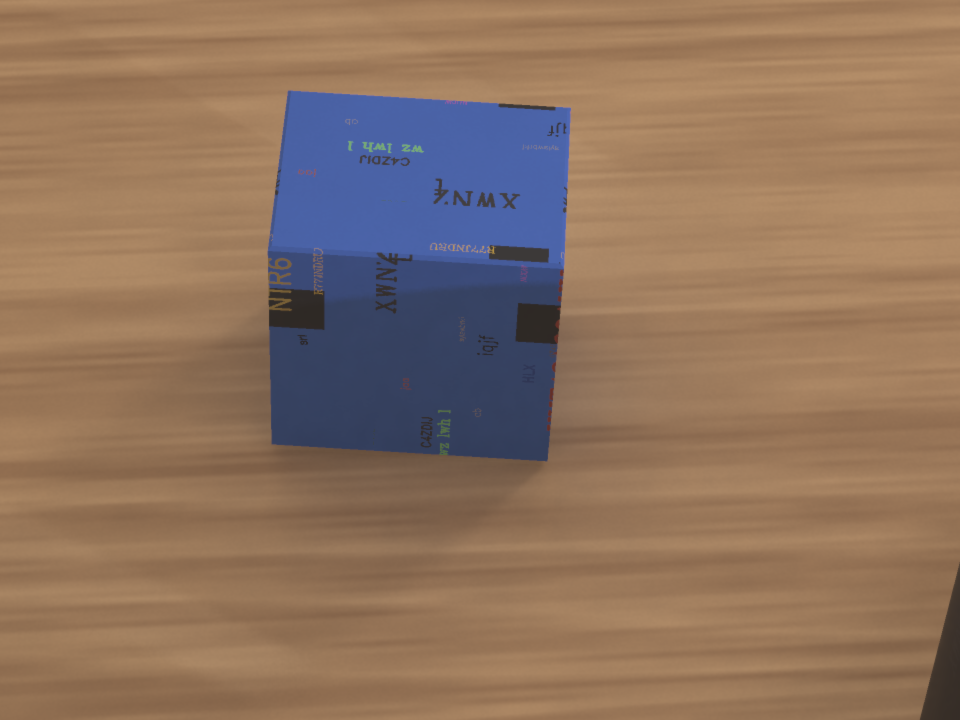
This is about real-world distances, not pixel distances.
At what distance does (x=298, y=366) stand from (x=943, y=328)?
0.160 m

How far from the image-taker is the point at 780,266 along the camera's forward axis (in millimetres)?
761

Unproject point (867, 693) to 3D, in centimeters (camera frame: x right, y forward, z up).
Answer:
(8.4, 68.0, -7.2)

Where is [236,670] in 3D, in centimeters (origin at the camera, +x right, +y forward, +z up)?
(-5.2, 67.8, -6.7)

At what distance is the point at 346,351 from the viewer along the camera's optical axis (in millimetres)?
692

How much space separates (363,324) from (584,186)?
11.0 cm

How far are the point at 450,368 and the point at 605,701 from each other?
81 millimetres

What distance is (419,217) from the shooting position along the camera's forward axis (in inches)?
26.60

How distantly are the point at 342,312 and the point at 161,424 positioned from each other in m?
0.064

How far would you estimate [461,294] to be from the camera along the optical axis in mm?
676

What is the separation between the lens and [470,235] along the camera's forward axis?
2.207ft

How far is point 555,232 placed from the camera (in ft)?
2.212

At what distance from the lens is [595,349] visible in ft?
2.433

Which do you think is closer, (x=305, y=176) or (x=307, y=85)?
(x=305, y=176)

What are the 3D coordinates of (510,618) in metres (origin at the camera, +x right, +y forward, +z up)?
(0.007, 0.690, -0.057)

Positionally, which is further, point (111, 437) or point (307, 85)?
point (307, 85)

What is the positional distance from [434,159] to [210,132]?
11.3cm

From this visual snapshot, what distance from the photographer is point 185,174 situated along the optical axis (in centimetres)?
77.4

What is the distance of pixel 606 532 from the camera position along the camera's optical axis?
0.706 meters

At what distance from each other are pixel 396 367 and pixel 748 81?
15.6cm
